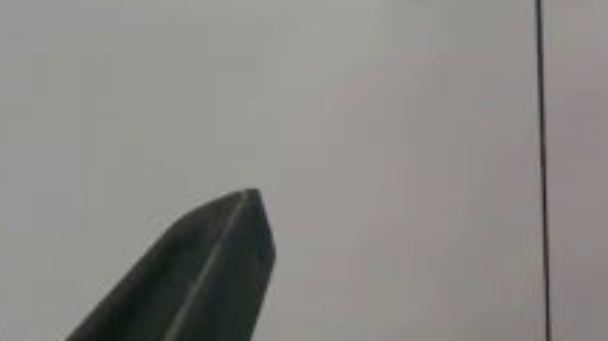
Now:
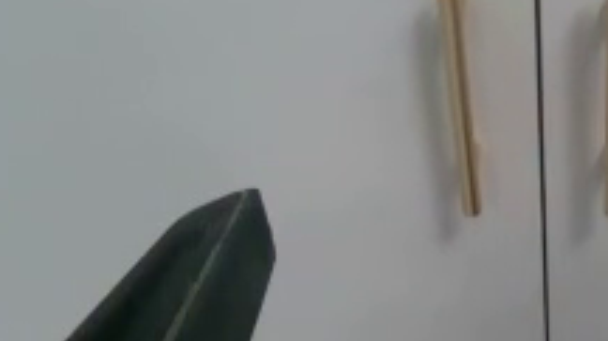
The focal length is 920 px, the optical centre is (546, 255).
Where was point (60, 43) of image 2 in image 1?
out of view
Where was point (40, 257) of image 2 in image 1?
out of view
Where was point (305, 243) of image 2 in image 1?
out of view
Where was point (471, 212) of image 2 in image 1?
out of view
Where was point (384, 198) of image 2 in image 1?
out of view
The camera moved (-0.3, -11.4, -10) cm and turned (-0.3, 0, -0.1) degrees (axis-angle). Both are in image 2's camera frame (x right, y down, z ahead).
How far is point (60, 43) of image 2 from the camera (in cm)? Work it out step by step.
Match in image 1: out of view, so can't triangulate
Depth ≈ 40.6 cm
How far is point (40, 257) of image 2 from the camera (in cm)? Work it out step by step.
Match in image 1: out of view, so can't triangulate
Depth ≈ 50.0 cm
